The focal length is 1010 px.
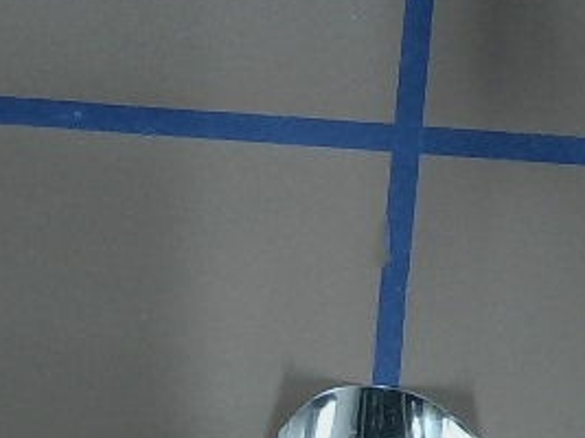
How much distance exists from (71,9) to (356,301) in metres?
0.146

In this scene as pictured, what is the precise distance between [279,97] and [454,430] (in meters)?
0.133

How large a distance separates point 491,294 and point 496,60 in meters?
0.083

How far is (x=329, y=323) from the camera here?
0.364 metres

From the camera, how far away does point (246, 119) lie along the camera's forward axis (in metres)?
0.365

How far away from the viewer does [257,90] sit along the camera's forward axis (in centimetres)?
36.6

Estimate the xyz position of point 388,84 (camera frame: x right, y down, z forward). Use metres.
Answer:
(0.034, -0.047, 0.365)

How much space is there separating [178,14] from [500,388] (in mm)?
177

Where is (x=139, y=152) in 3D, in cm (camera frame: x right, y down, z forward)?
(-5.5, -2.4, 36.6)

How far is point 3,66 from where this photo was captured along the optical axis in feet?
1.206

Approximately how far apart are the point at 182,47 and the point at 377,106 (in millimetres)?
73

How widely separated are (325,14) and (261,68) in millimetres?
29

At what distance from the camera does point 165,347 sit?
0.365 meters

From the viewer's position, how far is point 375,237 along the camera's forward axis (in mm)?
364

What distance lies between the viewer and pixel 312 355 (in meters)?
0.364

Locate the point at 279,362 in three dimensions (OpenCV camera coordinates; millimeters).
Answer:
(-5, 52, 364)

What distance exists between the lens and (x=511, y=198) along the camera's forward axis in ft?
1.193

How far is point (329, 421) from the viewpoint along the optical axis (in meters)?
0.349
